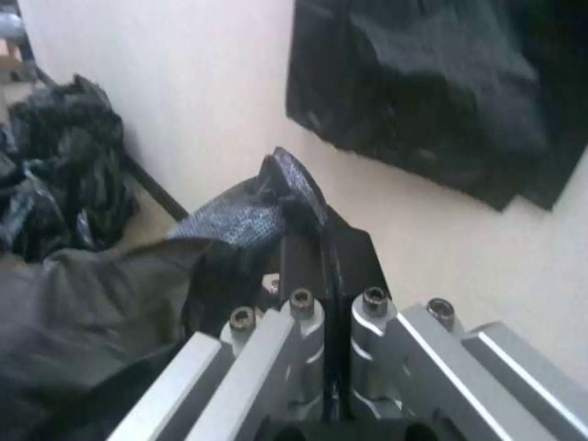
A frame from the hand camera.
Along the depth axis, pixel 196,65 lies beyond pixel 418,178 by 24 cm.
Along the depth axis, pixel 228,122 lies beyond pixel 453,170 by 30 cm.
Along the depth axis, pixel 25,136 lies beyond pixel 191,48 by 25 cm.
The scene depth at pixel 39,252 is 74 cm.
